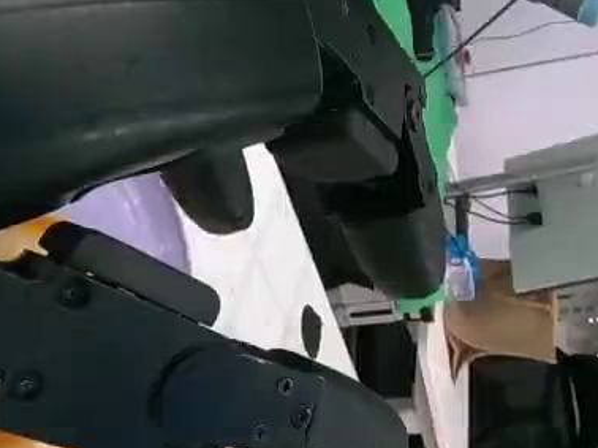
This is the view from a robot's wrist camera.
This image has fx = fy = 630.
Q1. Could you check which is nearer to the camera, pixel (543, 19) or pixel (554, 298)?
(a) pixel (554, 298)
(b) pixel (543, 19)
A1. a

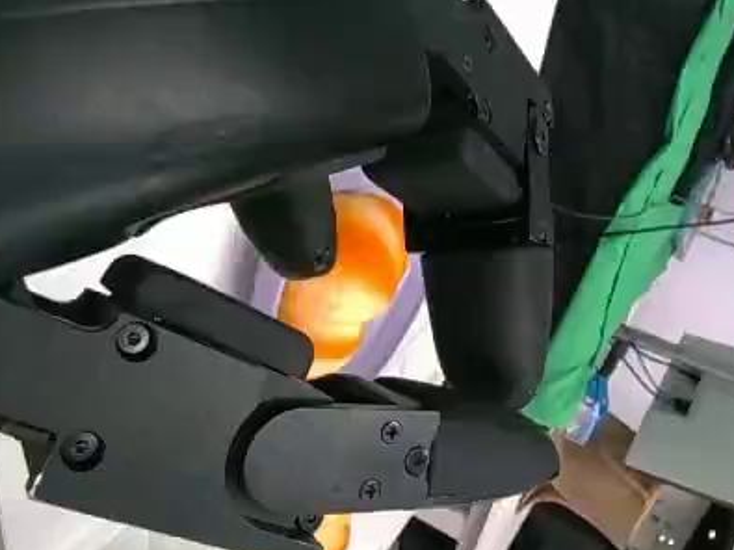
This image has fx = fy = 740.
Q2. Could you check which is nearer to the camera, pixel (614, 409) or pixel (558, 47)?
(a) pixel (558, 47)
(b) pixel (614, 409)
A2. a

